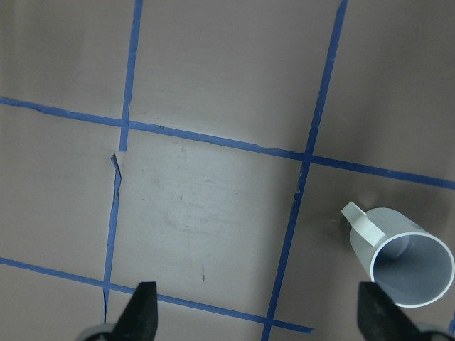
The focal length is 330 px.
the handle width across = 1.9 centimetres
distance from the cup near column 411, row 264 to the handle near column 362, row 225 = 10.8 centimetres
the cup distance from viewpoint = 39.7 centimetres
